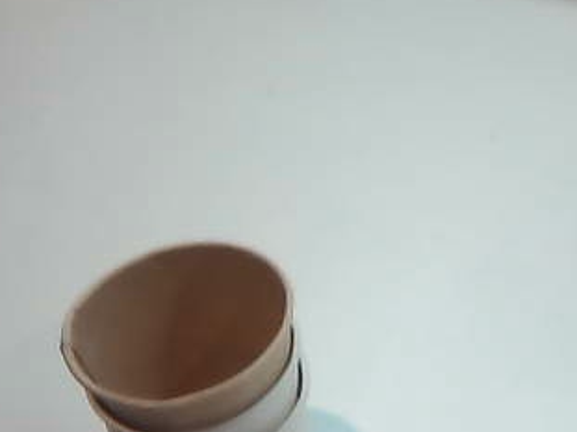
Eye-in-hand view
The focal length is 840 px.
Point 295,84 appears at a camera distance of 61.9 cm.
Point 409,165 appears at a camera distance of 52.9 cm.
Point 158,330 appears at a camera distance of 32.9 cm.
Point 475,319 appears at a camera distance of 42.4 cm.
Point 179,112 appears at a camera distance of 61.1 cm.
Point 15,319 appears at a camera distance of 47.7 cm.
